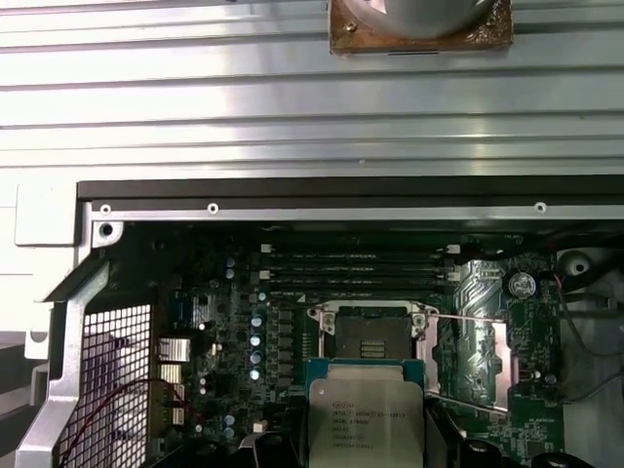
Prompt: Tell me if pixel (473, 167) is nearer to the camera than 17cm. Return a boolean.
Response: false

Prompt: Estimate the distance that separates pixel (299, 219) and pixel (304, 323).
Response: 15.8cm

Prompt: How much distance separates the camera from pixel (299, 219)?
Response: 16.3cm

Prompt: Range to pixel (596, 427)?
Response: 28.4cm

Prompt: Need the farther of pixel (291, 92) and pixel (165, 349) from the camera.
Response: pixel (291, 92)

